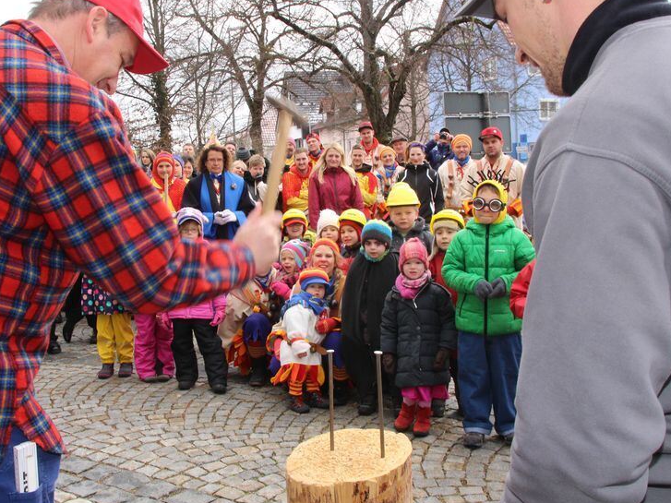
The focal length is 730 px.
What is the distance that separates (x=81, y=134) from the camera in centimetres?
154

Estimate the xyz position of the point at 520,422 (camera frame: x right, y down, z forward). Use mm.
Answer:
(289, 268, 1162)

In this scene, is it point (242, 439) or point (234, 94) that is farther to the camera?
point (234, 94)

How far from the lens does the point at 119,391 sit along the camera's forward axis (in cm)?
633

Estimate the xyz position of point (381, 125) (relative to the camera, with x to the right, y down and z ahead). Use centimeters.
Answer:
(125, -342, 1985)

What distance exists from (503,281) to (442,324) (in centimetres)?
57

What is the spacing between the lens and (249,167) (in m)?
10.3

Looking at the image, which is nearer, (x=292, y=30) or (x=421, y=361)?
(x=421, y=361)

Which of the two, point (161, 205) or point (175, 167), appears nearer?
point (161, 205)

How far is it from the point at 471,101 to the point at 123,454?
25.8 feet

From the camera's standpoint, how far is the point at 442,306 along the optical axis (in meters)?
5.24

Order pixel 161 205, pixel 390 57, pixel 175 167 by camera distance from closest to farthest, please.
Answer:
pixel 161 205, pixel 175 167, pixel 390 57

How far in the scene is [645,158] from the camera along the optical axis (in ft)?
3.49

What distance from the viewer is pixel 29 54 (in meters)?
1.61

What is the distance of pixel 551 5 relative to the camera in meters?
1.33

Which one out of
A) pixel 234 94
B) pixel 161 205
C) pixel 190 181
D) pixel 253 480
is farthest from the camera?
pixel 234 94

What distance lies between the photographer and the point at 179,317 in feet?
20.4

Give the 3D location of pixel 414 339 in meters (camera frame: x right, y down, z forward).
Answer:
(0.56, 0.62, 5.18)

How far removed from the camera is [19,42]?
1.63 m

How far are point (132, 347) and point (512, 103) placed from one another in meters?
20.8

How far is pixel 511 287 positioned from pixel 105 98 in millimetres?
3678

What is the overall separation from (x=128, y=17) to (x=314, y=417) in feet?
13.6

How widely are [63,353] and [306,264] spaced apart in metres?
3.34
